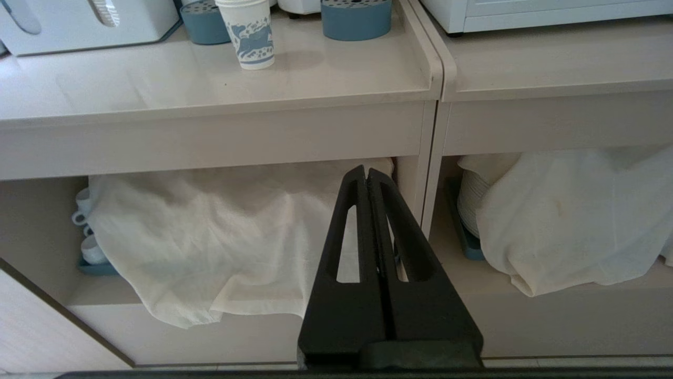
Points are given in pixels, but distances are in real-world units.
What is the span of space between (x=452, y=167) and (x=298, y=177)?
431 millimetres

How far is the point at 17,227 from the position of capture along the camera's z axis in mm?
703

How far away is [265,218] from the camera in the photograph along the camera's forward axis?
715 millimetres

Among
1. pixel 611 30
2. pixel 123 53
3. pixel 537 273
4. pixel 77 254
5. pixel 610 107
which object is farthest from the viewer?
pixel 77 254

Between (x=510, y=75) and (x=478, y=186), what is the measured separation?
0.344 meters

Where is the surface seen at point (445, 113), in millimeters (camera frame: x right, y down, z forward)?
(139, -102, 439)

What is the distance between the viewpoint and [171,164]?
50.2 centimetres

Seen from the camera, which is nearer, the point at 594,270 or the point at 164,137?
the point at 164,137

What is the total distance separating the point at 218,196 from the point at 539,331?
0.859 m

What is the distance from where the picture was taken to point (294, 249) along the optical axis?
0.729 meters

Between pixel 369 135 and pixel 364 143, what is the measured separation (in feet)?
0.052

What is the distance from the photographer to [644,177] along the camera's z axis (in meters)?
0.632

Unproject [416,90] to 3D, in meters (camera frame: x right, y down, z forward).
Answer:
(0.095, -0.124, 0.413)

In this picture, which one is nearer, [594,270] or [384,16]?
[384,16]

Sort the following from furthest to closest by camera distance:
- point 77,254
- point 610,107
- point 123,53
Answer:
point 77,254, point 123,53, point 610,107

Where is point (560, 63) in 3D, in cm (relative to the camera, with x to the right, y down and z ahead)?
(29.2, -17.0, 44.5)

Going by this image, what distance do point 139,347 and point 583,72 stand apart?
3.845 feet

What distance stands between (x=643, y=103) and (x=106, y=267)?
107.7 centimetres

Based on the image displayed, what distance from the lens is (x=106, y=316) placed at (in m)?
0.829

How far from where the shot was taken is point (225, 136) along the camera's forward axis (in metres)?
0.464

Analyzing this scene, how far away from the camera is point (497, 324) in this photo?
2.782ft

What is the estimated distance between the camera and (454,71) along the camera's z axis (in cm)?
39.7

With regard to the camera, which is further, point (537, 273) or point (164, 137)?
point (537, 273)
